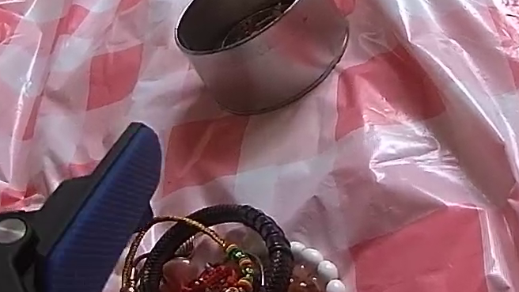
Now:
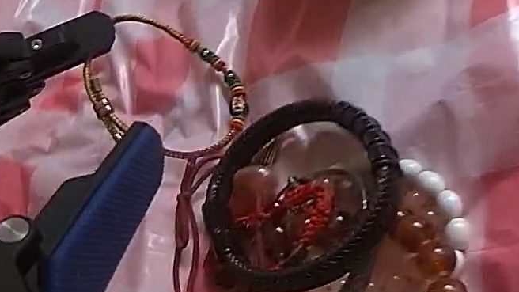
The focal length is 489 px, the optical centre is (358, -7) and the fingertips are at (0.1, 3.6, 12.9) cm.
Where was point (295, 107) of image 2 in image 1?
[207, 211]
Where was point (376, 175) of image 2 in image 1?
[272, 257]
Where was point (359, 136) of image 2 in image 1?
[258, 230]
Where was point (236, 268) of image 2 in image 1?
out of view
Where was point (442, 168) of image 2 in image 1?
[320, 245]
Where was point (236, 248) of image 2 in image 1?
out of view
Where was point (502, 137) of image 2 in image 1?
[361, 218]
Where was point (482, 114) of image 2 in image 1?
[345, 203]
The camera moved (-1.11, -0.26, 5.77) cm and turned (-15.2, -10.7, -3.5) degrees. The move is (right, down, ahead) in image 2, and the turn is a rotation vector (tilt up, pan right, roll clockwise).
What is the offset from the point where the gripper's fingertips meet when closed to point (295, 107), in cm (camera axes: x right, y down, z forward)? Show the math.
Same point in image 1: (207, 211)
Lens distortion: too large to triangulate
Depth ≈ 18.3 cm
Right of the camera = (x - centre x) * depth / focal length = (295 - 358) * 18.3 / 489 = -2.4 cm
Down from the camera = (y - centre y) * depth / focal length = (107 - (-7)) * 18.3 / 489 = 4.3 cm
From the fingertips = (right, down, depth) - fingertips = (-2.4, 4.3, 18.3) - (0.1, 3.6, 12.9) = (-2.5, 0.7, 5.4) cm
Between the fingers? no
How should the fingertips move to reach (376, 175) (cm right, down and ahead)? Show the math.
Same point in image 1: (272, 257)
Lens distortion: too large to triangulate
Depth ≈ 14.4 cm
Right of the camera ≈ 0.6 cm
Down from the camera ≈ 5.7 cm
From the fingertips = (right, down, depth) - fingertips = (0.6, 5.7, 14.4) - (0.1, 3.6, 12.9) = (0.5, 2.1, 1.5) cm
Between the fingers? no
